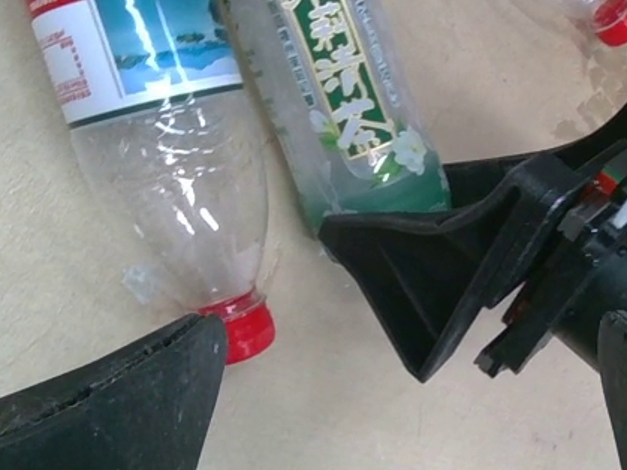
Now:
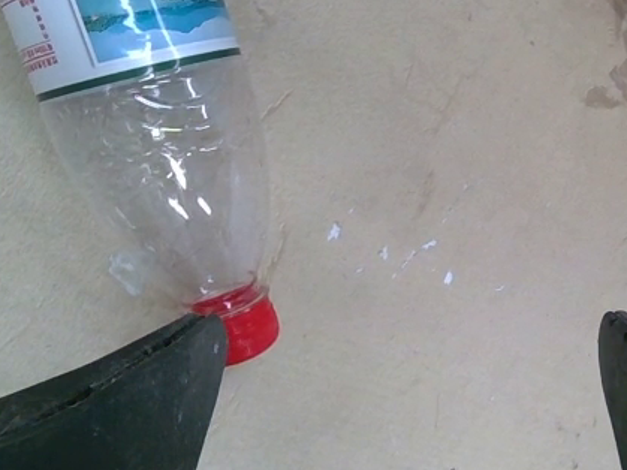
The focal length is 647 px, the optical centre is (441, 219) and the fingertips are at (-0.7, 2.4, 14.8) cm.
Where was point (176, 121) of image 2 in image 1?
[187, 145]
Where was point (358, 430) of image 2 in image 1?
[346, 435]
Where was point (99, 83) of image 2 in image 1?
[124, 112]
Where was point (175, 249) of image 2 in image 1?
[184, 260]
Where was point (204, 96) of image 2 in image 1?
[212, 124]
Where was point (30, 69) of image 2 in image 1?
[65, 101]
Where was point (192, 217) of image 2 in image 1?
[198, 233]
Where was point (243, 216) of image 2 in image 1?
[243, 232]
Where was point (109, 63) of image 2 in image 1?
[134, 95]
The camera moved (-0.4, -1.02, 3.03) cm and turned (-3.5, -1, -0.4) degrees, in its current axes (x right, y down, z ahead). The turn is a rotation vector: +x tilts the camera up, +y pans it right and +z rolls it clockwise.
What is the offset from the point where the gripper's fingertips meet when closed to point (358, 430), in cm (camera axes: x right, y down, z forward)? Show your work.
In image 1: (346, 435)
Lens distortion: small
Without the rotation = (346, 435) rotated by (3.5, 1, 0.4) degrees = (358, 391)
Shift in y = 391 - 430 = -39 px
Pixels from centre = 391 - 219 = 172 px
Depth = (focal length × move down - pixels from centre × move ahead) / shift = (647 × (-1.02) - 172 × 3.03) / (-39) = (-659.94 - 521.16) / (-39) = -1181.1 / (-39) = 30.3 cm
Right of the camera = (x - centre x) × depth / focal length = (358 - 441) × 30.3 / 647 = -3.9 cm
Down from the camera = (y - centre y) × depth / focal length = (430 - 219) × 30.3 / 647 = 9.9 cm
Offset = (right, down, depth) - fingertips = (-3.9, 9.9, 30.3) - (-0.7, 2.4, 14.8) = (-3.2, 7.5, 15.5) cm
If I closed now, would that point be between the fingertips? no
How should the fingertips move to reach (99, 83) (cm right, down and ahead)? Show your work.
In image 1: (124, 112)
Lens distortion: small
Without the rotation = (124, 112) rotated by (3.5, 1, 0.4) degrees = (135, 70)
Shift in x = 135 - 99 = 36 px
Pixels from centre = 135 - 441 = -306 px
Depth = (focal length × move right - pixels from centre × move ahead) / shift = (647 × (-0.4) - (-306) × 3.03) / 36 = (-258.8 - (-927.18)) / 36 = 668.38 / 36 = 18.6 cm
Right of the camera = (x - centre x) × depth / focal length = (99 - 441) × 18.6 / 647 = -9.8 cm
Down from the camera = (y - centre y) × depth / focal length = (83 - 219) × 18.6 / 647 = -3.9 cm
Offset = (right, down, depth) - fingertips = (-9.8, -3.9, 18.6) - (-0.7, 2.4, 14.8) = (-9.1, -6.3, 3.8) cm
If I closed now, would that point be between the fingertips? no
